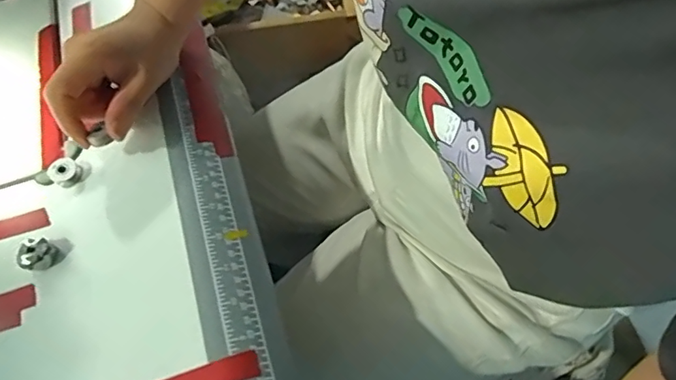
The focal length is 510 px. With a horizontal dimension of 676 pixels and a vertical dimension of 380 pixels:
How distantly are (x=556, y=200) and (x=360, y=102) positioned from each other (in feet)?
1.119

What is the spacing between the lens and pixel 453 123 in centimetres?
27.7

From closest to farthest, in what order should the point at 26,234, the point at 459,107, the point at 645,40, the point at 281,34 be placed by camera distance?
1. the point at 645,40
2. the point at 459,107
3. the point at 26,234
4. the point at 281,34

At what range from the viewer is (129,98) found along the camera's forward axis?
38.6cm

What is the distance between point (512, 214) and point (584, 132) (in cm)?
5.9

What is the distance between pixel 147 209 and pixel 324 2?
0.656 m

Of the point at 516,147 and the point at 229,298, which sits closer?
the point at 516,147

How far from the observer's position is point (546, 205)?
23.9 centimetres

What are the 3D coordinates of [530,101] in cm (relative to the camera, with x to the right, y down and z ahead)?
(9.0, -4.1, 23.8)

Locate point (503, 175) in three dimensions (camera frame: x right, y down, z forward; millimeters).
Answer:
(82, -7, 251)

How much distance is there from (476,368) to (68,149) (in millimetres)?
403

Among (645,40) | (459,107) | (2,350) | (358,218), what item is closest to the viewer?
(645,40)

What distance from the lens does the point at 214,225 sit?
0.372 meters

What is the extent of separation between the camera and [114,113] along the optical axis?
377mm

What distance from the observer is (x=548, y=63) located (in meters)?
0.230

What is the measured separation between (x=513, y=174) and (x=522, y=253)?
6.1 centimetres

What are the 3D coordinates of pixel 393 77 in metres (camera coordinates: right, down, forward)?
(0.035, -0.070, 0.320)

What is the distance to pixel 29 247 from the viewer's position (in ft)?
1.190

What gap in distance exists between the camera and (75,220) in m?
0.383

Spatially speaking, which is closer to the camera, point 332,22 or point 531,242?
point 531,242

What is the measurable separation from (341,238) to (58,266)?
0.271m

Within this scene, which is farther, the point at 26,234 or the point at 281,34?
the point at 281,34

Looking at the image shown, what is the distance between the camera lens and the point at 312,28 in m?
0.796
